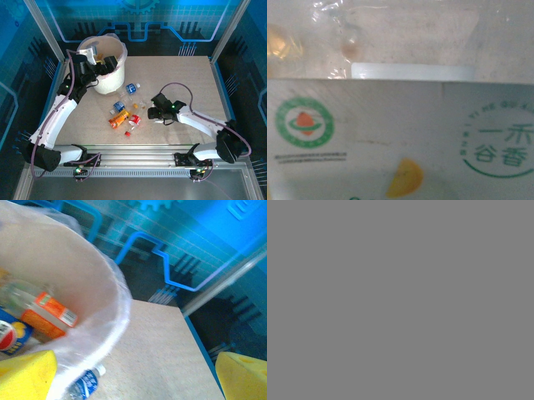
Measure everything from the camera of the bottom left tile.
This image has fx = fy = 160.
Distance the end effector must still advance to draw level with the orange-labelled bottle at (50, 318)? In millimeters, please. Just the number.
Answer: 151
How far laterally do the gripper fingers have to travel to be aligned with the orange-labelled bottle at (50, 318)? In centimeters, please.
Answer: 14.0 left
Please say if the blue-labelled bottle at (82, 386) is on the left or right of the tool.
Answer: left
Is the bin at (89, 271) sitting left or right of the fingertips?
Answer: left
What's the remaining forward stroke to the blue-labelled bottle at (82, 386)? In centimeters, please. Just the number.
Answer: 15.9
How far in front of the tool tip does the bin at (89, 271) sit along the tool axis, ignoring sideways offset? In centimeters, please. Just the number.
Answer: 22.1
